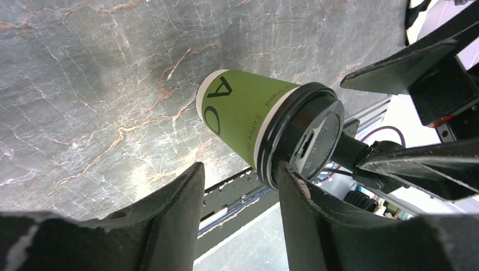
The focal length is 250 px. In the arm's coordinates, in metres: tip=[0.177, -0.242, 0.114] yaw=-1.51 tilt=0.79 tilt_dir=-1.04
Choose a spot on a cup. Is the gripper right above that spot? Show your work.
Cup: pixel (244, 116)
Going straight down, the gripper lands at: (160, 111)
Offset right in the picture ≈ 0.031 m
Offset up in the picture ≈ 0.013 m (measured in the arm's xy plane; from this camera angle, the point appears below the landing spot)
Picture right, in the arm's axes = (cos(yaw), sin(yaw)) = (cos(-1.51), sin(-1.51)) = (0.061, -0.998)
Picture up, in the arm's axes = (-sin(yaw), cos(yaw)) = (0.998, 0.061)
Move = offset right * picture right + offset up * picture up = 0.031 * (0.061, -0.998) + 0.013 * (0.998, 0.061) = (0.015, -0.030) m
Goal = tip + move = (0.177, -0.242) + (0.015, -0.030) = (0.192, -0.272) m
Length of the move = sqrt(0.015^2 + (-0.030)^2) = 0.034 m
Lined up (within 0.02 m)? 0.034 >= 0.02, so no
